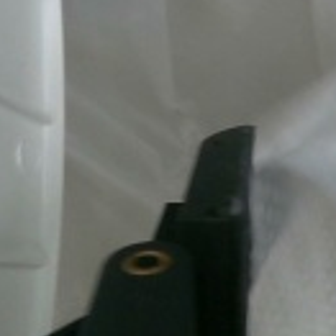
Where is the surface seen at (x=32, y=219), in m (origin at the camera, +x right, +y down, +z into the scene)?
(-0.029, 0.011, 0.131)

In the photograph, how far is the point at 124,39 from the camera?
0.176 m

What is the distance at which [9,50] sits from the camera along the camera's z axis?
0.125 m

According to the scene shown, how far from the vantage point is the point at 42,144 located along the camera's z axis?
0.134 metres

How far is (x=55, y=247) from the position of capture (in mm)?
138

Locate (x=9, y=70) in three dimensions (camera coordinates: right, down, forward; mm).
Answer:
(-33, -21, 125)

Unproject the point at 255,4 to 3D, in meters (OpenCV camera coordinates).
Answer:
(0.027, -0.051, 0.168)

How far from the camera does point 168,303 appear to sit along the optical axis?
6.6 cm

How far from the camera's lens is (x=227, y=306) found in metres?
0.079

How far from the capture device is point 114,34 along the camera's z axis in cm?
17.1

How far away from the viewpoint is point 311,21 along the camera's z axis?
167mm

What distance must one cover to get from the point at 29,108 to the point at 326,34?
0.303ft

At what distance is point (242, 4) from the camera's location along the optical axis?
0.169 metres
